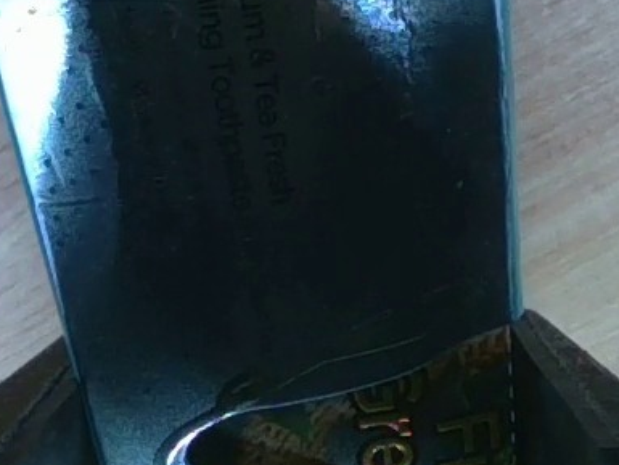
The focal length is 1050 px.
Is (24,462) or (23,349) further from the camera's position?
(23,349)

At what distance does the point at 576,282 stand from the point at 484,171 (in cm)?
5.9

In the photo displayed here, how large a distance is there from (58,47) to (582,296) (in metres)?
0.090

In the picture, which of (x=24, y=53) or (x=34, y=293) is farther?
(x=34, y=293)

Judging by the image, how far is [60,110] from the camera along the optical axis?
3.78 inches

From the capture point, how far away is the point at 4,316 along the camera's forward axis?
0.154 m

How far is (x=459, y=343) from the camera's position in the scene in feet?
0.352

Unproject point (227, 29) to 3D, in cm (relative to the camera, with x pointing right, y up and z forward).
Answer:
(-0.7, 1.8, 9.2)

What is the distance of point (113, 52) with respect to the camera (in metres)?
0.093

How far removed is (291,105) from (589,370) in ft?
0.154

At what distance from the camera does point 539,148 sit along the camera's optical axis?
0.465ft

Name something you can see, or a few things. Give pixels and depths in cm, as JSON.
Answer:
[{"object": "teal box", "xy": [248, 49], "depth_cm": 9.3}]

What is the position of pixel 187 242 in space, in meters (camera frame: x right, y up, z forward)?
(-0.012, -0.001, 0.102)

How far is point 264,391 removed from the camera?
4.30 inches

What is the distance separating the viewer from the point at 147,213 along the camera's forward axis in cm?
10.0

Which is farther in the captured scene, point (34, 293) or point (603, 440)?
point (34, 293)

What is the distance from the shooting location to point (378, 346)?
107 mm
